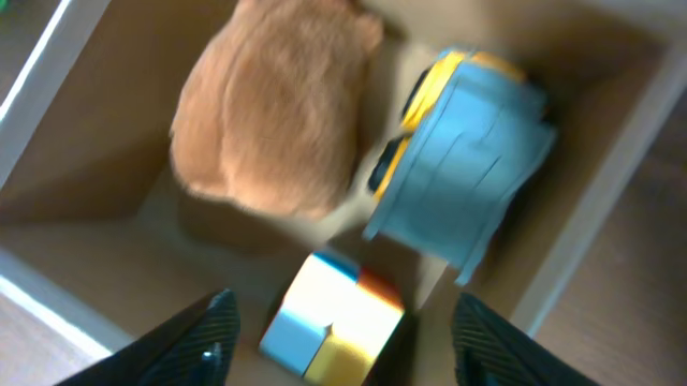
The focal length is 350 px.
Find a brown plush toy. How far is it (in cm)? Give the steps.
Position in the image: (265, 123)
Edges: (187, 81), (357, 117)
Apparent size = √((357 - 187)² + (117 - 81)²) = 174 px
Physical size ≈ 6.7 cm
Distance from the camera = focal length × physical size / apparent size = 350 × 6.7 / 174 = 13.5 cm
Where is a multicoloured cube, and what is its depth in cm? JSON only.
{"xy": [339, 314], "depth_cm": 14.6}
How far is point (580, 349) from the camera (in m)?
0.199
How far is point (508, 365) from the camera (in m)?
0.064
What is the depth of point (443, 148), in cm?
12.9
